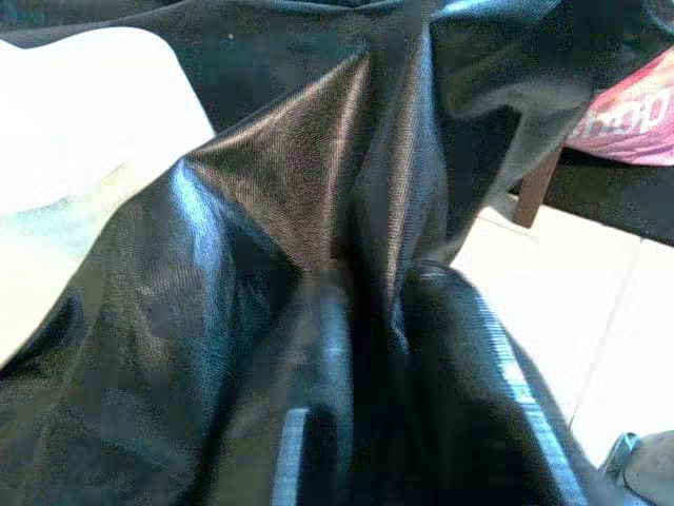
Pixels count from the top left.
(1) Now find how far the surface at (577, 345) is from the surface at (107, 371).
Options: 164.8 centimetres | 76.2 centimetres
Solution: 76.2 centimetres
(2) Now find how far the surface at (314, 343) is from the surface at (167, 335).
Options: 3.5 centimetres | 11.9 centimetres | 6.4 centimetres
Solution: 3.5 centimetres
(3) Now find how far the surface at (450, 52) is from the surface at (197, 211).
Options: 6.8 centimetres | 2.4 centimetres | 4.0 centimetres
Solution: 6.8 centimetres
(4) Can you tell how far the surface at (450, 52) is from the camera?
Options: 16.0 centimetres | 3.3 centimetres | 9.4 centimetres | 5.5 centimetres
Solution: 9.4 centimetres
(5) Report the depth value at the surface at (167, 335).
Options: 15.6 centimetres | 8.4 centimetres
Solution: 8.4 centimetres
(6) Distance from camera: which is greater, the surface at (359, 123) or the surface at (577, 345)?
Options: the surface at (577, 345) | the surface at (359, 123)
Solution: the surface at (577, 345)
